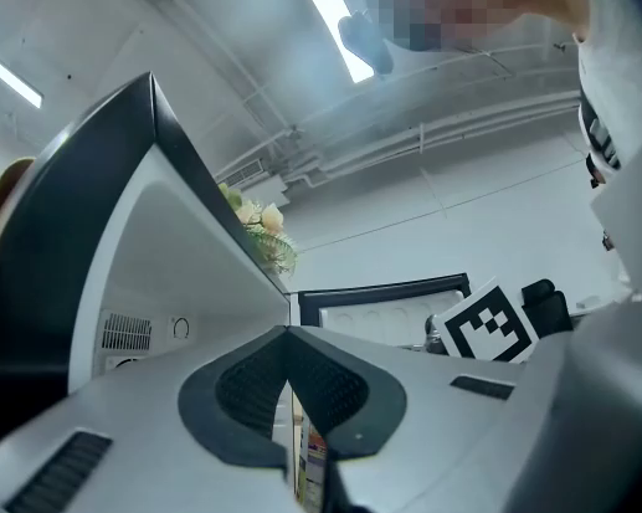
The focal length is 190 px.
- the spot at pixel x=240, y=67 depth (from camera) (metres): 1.2
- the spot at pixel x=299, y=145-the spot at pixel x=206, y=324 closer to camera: spot at pixel x=206, y=324
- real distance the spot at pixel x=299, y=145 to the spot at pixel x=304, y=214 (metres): 1.0
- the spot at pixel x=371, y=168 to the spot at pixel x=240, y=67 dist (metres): 2.1
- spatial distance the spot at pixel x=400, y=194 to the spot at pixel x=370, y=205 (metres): 0.4
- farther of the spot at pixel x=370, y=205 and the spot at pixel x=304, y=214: spot at pixel x=304, y=214
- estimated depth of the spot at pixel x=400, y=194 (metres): 2.2
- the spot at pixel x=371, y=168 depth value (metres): 2.4
